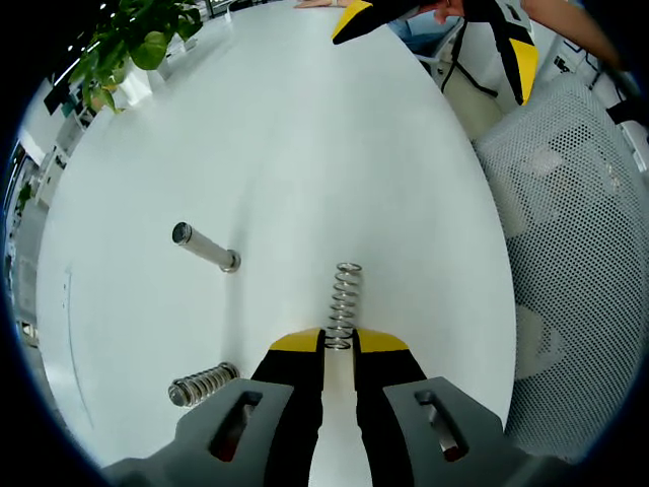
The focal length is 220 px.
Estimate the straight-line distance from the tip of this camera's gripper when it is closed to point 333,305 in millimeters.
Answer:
21

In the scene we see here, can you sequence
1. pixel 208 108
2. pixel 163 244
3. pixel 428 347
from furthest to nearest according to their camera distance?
pixel 208 108
pixel 163 244
pixel 428 347

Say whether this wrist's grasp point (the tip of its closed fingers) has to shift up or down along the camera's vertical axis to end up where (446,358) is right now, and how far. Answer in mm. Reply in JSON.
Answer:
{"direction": "down", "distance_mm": 24}

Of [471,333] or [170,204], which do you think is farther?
[170,204]

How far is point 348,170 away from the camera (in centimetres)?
16.2

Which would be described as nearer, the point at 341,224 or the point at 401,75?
the point at 341,224

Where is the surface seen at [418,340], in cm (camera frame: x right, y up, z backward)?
(5.5, -6.6, -12.1)

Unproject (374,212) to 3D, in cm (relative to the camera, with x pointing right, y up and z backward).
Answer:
(2.9, 1.8, -15.0)

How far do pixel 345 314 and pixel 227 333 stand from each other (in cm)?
8.1

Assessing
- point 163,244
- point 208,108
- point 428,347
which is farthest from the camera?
point 208,108

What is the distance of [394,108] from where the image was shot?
19.2 centimetres

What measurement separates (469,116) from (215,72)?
2.065 meters

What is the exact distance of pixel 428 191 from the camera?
0.515ft

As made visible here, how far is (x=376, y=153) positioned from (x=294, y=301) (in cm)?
13.3

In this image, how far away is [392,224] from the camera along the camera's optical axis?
0.483 ft

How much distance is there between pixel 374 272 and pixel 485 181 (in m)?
0.143

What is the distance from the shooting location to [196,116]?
7.83 inches

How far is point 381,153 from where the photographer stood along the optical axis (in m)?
0.169

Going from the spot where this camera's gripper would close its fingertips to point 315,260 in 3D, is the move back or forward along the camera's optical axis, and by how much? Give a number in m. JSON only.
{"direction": "forward", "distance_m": 0.024}

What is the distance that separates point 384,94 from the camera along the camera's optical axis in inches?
7.91

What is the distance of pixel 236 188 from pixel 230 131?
3.07 inches

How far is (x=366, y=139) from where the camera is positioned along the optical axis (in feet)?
0.572

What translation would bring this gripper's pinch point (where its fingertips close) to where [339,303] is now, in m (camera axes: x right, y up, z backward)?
(0.000, 0.019, -0.011)

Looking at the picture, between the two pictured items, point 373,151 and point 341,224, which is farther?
point 373,151

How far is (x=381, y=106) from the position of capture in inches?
7.58

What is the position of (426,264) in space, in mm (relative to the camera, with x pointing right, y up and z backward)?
(64, -18, -138)

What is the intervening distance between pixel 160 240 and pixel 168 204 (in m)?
0.036
